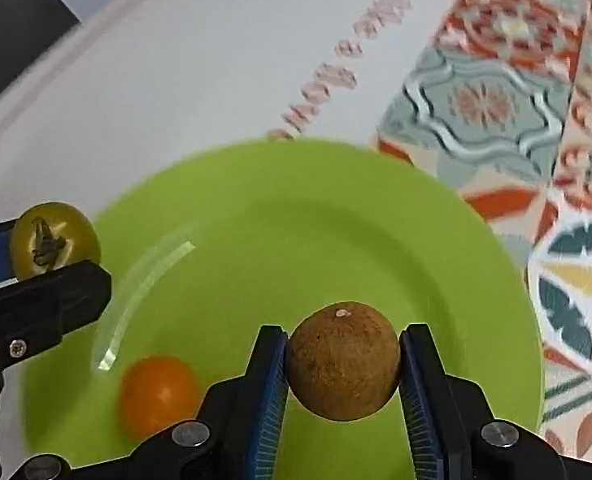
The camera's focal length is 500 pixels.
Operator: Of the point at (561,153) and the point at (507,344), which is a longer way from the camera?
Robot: Looks like the point at (561,153).
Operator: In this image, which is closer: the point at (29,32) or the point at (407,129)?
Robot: The point at (407,129) is closer to the camera.
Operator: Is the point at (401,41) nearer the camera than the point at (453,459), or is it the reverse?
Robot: I'd say the point at (453,459).
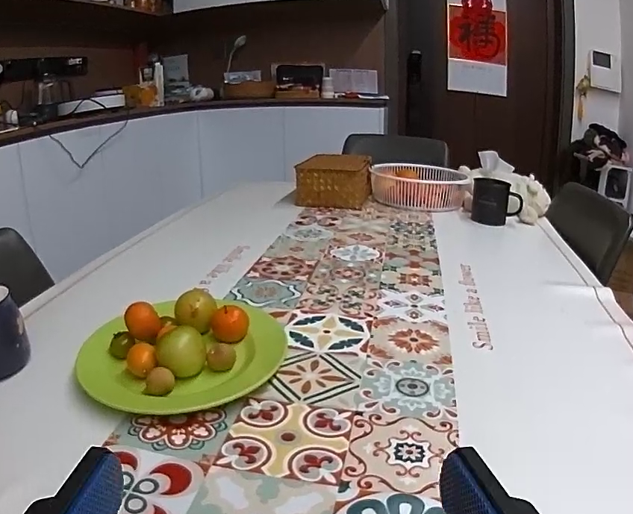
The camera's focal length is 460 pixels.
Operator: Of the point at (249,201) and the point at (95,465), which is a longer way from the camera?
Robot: Looks like the point at (249,201).
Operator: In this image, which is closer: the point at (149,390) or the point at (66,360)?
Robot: The point at (149,390) is closer to the camera.
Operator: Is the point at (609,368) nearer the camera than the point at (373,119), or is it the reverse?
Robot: I'd say the point at (609,368).
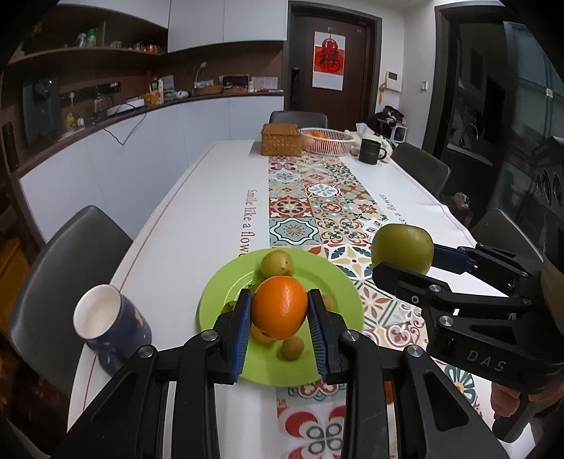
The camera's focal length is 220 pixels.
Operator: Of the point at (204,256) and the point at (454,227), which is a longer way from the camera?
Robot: Looks like the point at (454,227).
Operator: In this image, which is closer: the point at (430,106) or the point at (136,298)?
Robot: The point at (136,298) is closer to the camera.
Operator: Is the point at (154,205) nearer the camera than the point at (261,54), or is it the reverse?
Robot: I'd say the point at (154,205).
